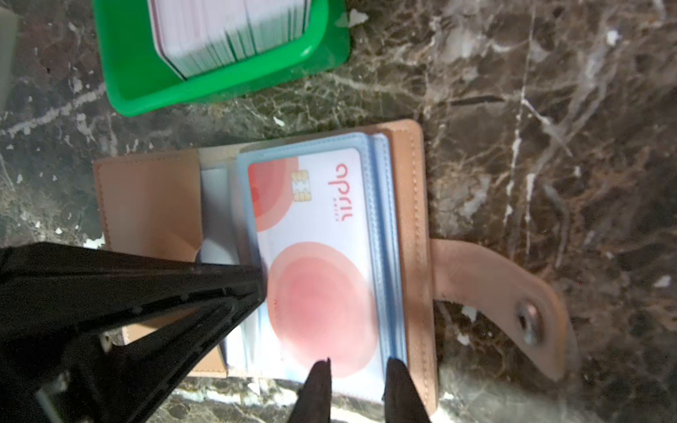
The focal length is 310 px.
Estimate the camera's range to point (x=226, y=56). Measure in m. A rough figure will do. I'd say 0.10 metres.
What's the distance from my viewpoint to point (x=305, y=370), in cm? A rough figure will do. About 14 centimetres from the camera.
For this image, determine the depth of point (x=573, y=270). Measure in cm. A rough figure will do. Depth: 10 centimetres.
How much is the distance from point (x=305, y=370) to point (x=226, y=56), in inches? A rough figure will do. Somewhere around 5 inches.
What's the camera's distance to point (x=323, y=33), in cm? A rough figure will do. Its depth is about 8 centimetres.
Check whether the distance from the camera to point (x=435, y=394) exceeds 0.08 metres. yes
